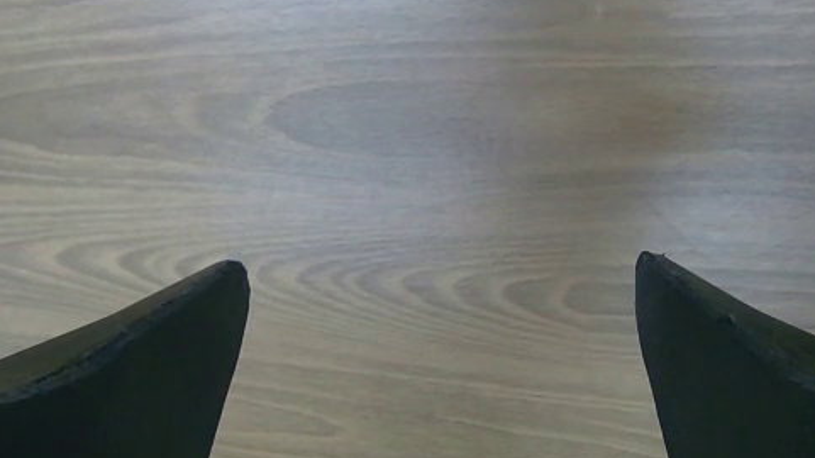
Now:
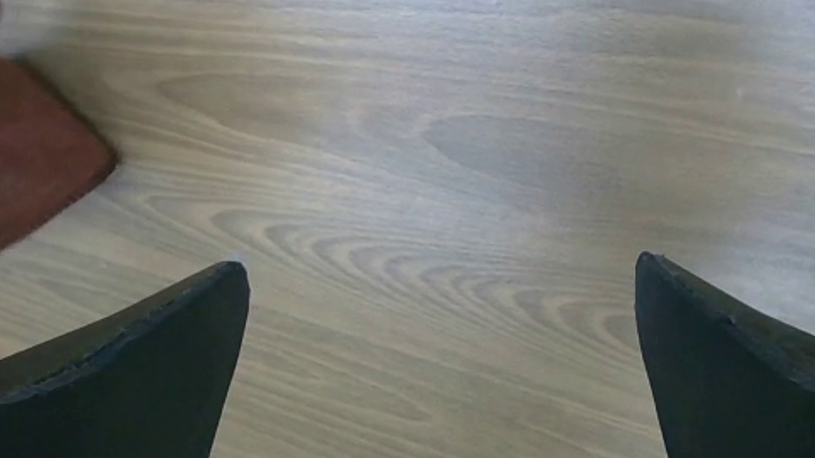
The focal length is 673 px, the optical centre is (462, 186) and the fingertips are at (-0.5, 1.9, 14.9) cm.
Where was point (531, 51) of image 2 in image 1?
[363, 4]
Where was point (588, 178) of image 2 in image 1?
[456, 137]
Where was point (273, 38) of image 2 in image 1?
[74, 39]
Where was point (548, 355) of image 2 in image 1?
[452, 339]
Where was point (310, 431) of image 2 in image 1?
out of view
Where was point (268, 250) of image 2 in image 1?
[127, 281]
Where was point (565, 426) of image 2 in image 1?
[485, 411]
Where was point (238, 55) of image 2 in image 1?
[39, 66]
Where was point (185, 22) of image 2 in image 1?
out of view
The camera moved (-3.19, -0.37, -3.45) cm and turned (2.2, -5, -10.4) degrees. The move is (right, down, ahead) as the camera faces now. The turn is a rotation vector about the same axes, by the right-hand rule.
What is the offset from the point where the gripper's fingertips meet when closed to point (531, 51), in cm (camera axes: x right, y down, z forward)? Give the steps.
Match in image 1: (363, 4)
Lens distortion: small
With the camera's turn undone = (363, 4) rotated by (-2.2, 5, 10.4) degrees = (454, 23)
Shift in x = 454 - 531 = -77 px
Pixels from centre = 454 - 462 = -8 px
Depth = (focal length * move right - pixels from centre * move ahead) / shift = (673 * (-3.19) - (-8) * (-3.45)) / (-77) = (-2146.87 - 27.6) / (-77) = -2174.47 / (-77) = 28.2 cm
Right of the camera = (x - centre x) * depth / focal length = (531 - 462) * 28.2 / 673 = 2.9 cm
Down from the camera = (y - centre y) * depth / focal length = (51 - 186) * 28.2 / 673 = -5.7 cm
From the fingertips = (right, down, depth) - fingertips = (2.9, -5.7, 28.2) - (-0.5, 1.9, 14.9) = (3.4, -7.6, 13.3) cm
Between the fingers? no
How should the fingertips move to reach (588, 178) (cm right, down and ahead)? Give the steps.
Match in image 1: (456, 137)
Lens distortion: small
With the camera's turn undone = (456, 137) rotated by (-2.2, 5, 10.4) degrees = (521, 168)
Shift in x = 521 - 588 = -67 px
Pixels from centre = 521 - 462 = 59 px
Depth = (focal length * move right - pixels from centre * move ahead) / shift = (673 * (-3.19) - 59 * (-3.45)) / (-67) = (-2146.87 - (-203.55)) / (-67) = -1943.32 / (-67) = 29.0 cm
Right of the camera = (x - centre x) * depth / focal length = (588 - 462) * 29.0 / 673 = 5.4 cm
Down from the camera = (y - centre y) * depth / focal length = (178 - 186) * 29.0 / 673 = -0.3 cm
From the fingertips = (right, down, depth) - fingertips = (5.4, -0.3, 29.0) - (-0.5, 1.9, 14.9) = (5.9, -2.2, 14.1) cm
Between the fingers? no
